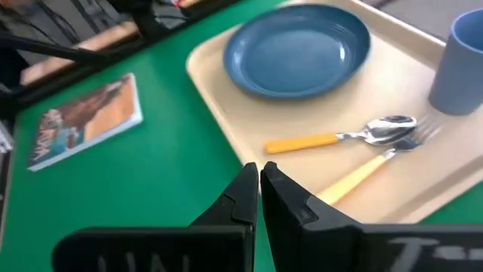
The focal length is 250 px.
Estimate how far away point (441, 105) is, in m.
0.32
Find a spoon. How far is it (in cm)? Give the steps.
Location: (386, 129)
Edge pixels: (279, 153), (416, 124)
Apparent size = √((416 - 279)² + (153 - 124)²) = 140 px
Real size ≈ 18.6 cm
Distance from the camera = focal length · real size / apparent size = 250 · 18.6 / 140 = 33.2 cm
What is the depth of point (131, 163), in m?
0.40
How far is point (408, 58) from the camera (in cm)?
38.7
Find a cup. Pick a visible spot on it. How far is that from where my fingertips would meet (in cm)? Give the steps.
Where the fingertips would meet: pixel (264, 176), depth ≈ 10.9 cm
Cup: pixel (456, 88), depth ≈ 29.5 cm
Forward = object depth - fingertip depth = 29.5 - 10.9 = 18.6 cm
Right of the fingertips ≈ 25.3 cm
Down from the fingertips ≈ -7.5 cm
Total distance = √(forward² + right² + down²) = √(18.6² + 25.3² + (-7.5)²) = 32.3 cm
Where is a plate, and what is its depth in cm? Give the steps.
Location: (296, 52)
Edge pixels: (224, 51), (367, 51)
Apparent size = 367 - 224 = 143 px
Real size ≈ 24.3 cm
Distance from the camera = focal length · real size / apparent size = 250 · 24.3 / 143 = 42.5 cm
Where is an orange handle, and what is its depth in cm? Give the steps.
Location: (279, 146)
Edge pixels: (264, 148), (336, 138)
Apparent size = √((336 - 264)² + (148 - 138)²) = 73 px
Real size ≈ 10.0 cm
Distance from the camera = focal length · real size / apparent size = 250 · 10.0 / 73 = 34.2 cm
